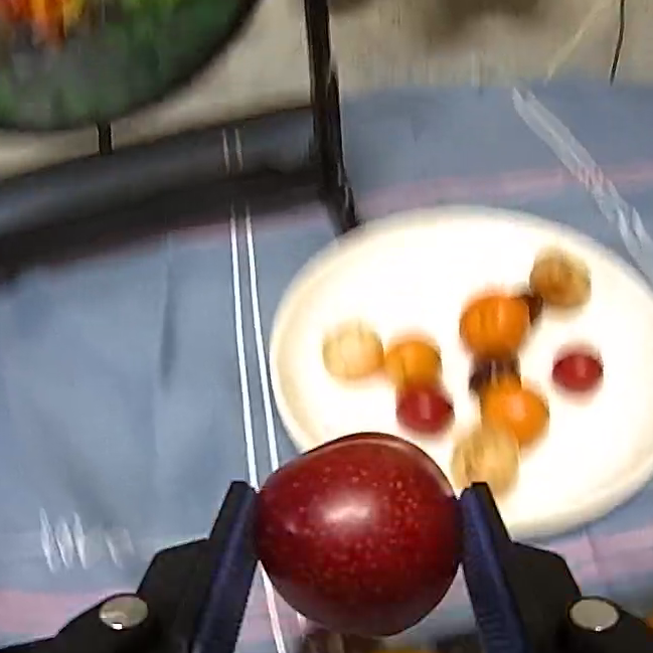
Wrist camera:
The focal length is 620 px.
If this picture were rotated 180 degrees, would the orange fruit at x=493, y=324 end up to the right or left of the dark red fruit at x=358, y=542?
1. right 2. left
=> 2. left
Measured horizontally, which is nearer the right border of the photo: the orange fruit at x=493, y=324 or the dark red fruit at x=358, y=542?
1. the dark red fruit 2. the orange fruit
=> 2. the orange fruit
